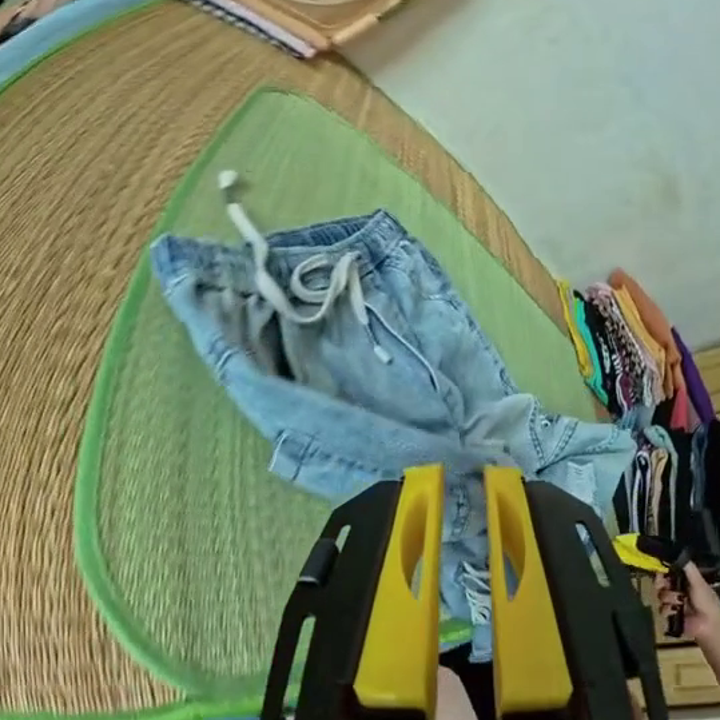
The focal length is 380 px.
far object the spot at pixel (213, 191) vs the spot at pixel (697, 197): spot at pixel (697, 197)
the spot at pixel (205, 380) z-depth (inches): 8.9
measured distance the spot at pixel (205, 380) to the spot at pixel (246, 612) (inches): 5.3
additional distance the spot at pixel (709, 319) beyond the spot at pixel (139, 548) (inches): 39.0
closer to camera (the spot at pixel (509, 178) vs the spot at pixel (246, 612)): spot at pixel (246, 612)
